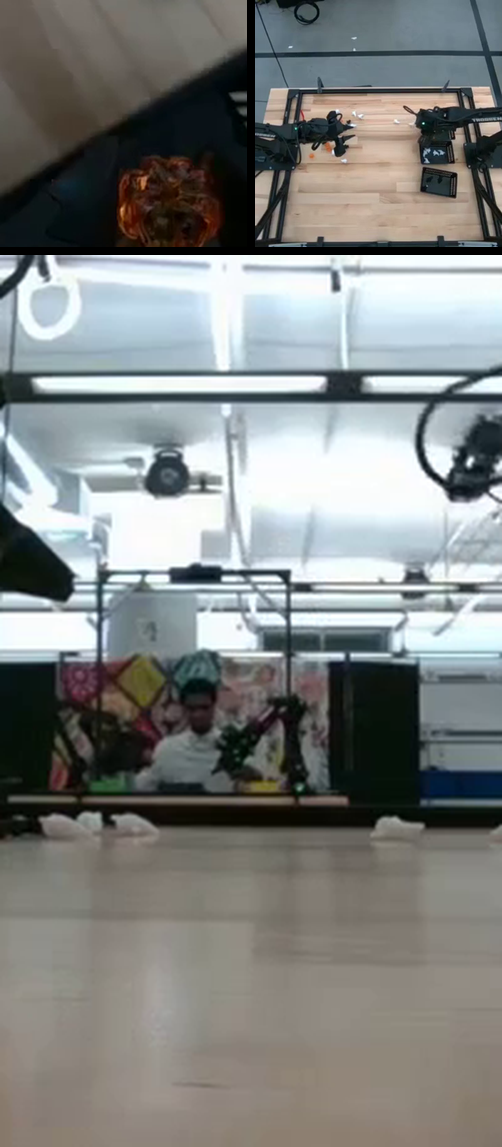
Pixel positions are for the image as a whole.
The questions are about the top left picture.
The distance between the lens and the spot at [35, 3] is 6.7 inches.
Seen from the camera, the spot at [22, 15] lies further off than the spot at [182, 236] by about 2.9 inches.
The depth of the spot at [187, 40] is 7.2 inches.
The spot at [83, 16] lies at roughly 6.8 inches from the camera.
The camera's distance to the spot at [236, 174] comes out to 3.4 inches.
